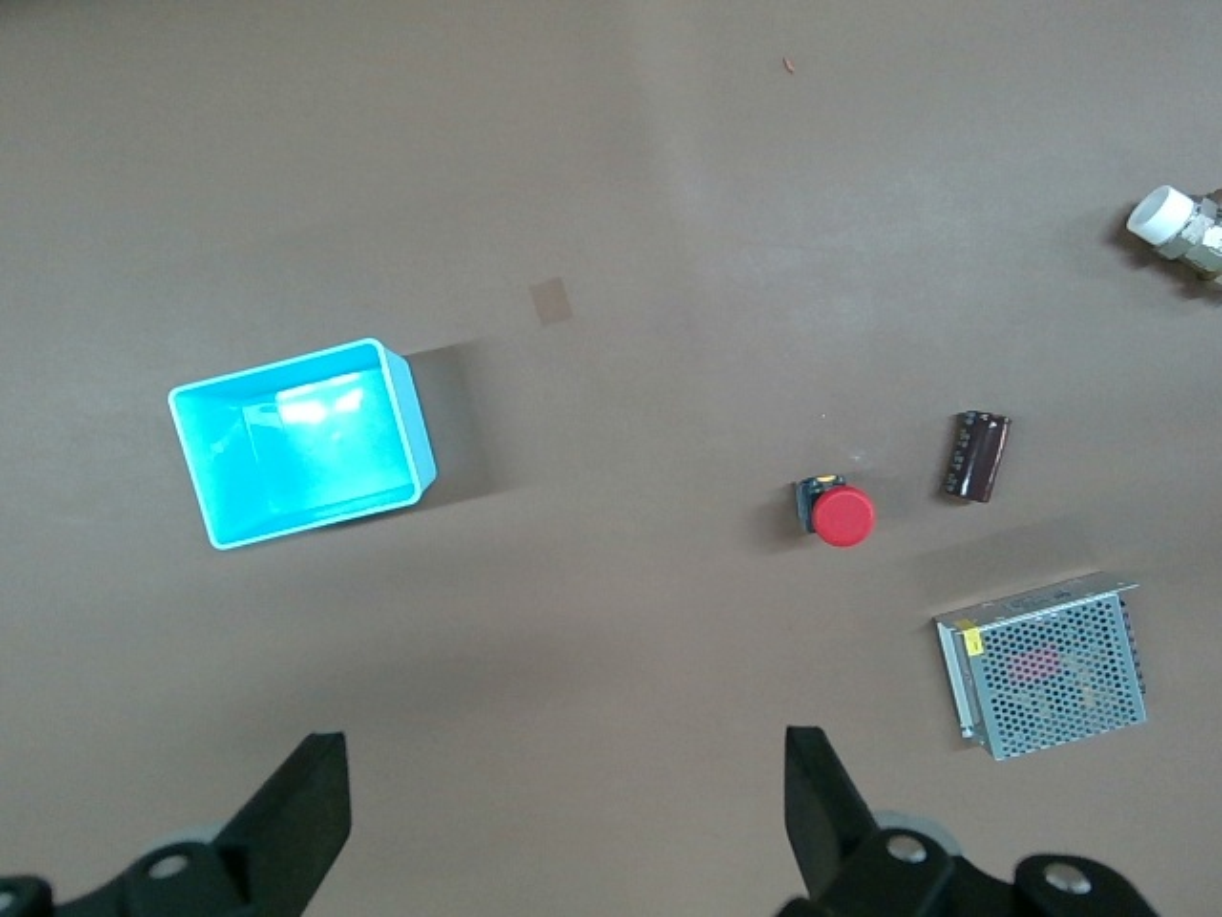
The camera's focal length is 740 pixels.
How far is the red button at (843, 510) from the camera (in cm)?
47.3
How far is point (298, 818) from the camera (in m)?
0.13
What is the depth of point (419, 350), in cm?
53.3
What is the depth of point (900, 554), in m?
0.54
